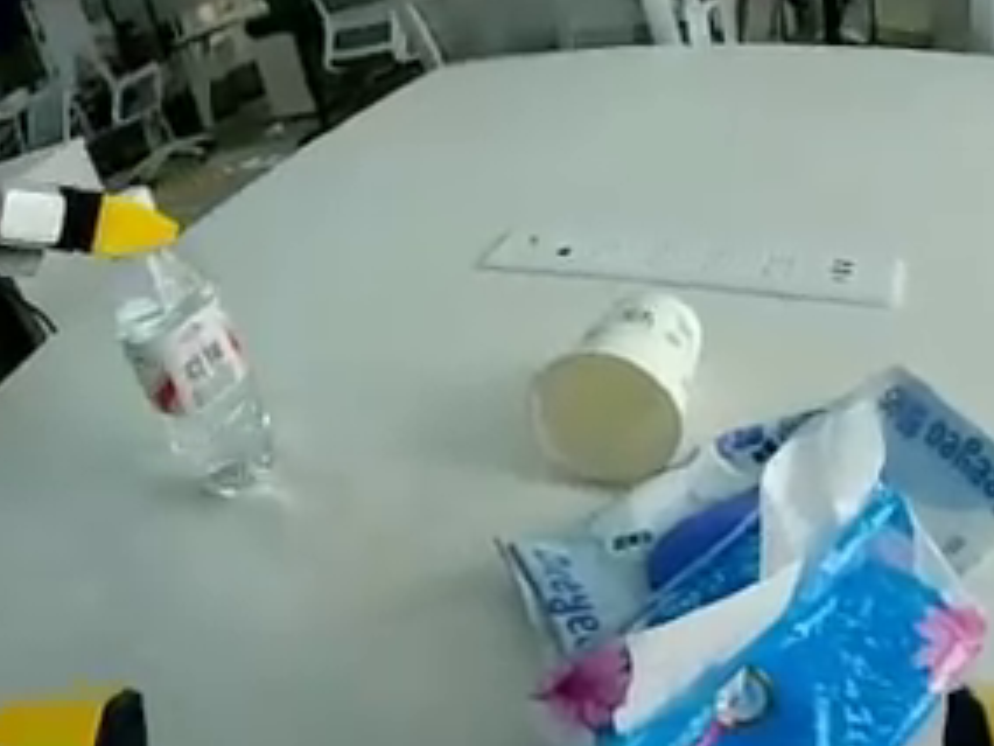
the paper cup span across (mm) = 67
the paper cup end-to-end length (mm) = 93
